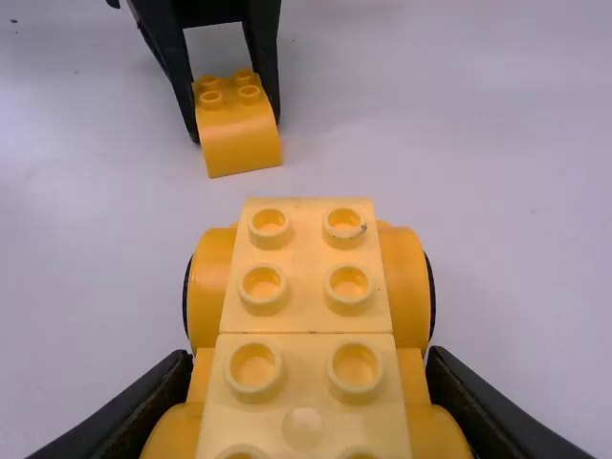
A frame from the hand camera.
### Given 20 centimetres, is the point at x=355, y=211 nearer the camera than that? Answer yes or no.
Yes.

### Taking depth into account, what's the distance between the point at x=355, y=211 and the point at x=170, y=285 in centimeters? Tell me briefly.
Around 7.1 centimetres, point to point.

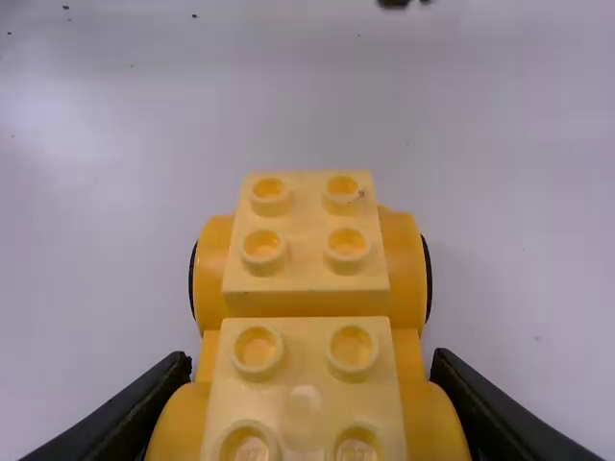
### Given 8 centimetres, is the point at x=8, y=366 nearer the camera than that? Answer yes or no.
No.

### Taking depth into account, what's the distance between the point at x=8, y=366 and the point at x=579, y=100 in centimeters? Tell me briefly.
Around 25.5 centimetres, point to point.

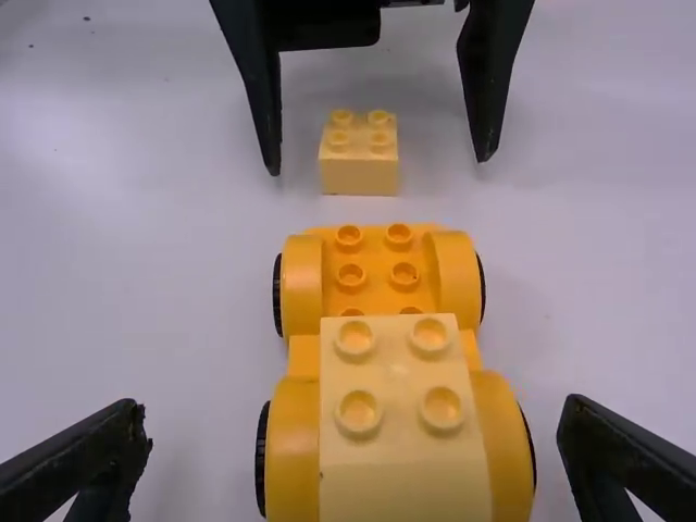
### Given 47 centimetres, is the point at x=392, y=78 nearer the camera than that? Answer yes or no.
Yes.

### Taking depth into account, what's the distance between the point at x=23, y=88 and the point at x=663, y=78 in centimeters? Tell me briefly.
Around 37.4 centimetres, point to point.

